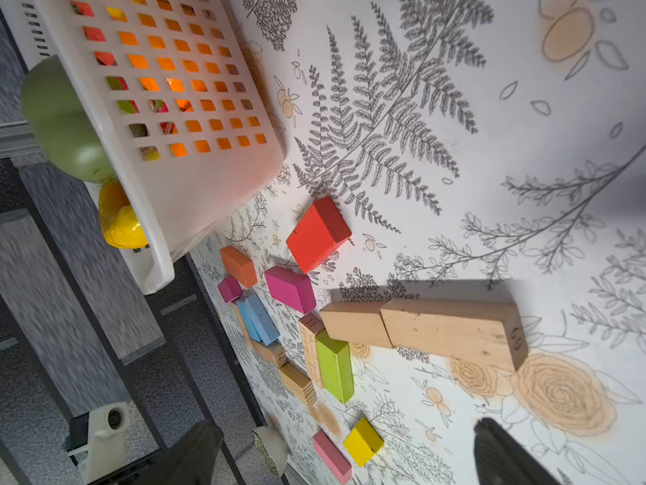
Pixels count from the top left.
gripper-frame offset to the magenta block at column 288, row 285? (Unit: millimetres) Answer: Shift 48 mm to the left, 52 mm down and 172 mm forward.
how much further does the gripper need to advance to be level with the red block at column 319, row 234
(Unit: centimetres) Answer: Approx. 12.7 cm.
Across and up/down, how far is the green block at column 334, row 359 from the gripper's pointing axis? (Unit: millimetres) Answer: To line the gripper up with the green block at column 334, row 359 in its own frame, it should move 7 mm to the left and 98 mm down.
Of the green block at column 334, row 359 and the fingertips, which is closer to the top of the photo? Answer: The green block at column 334, row 359 is closer to the top edge than the fingertips.
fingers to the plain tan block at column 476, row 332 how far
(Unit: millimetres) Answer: My estimate: 79 mm.
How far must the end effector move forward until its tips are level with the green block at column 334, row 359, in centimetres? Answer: 13.7 cm ahead.
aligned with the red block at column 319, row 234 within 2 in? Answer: Yep
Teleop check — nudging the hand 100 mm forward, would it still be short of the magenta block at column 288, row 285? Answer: Yep
